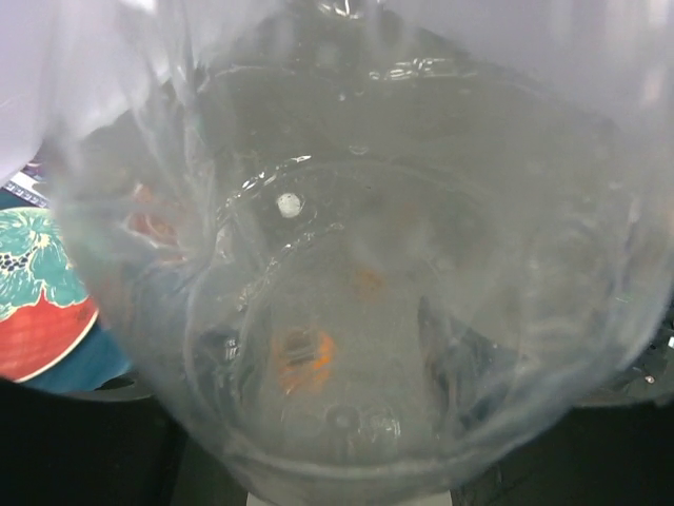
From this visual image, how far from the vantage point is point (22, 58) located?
1.643ft

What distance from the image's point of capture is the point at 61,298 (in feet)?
1.51

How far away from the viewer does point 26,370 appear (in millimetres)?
415

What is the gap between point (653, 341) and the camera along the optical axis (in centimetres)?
49.1

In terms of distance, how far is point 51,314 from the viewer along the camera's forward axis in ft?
1.48
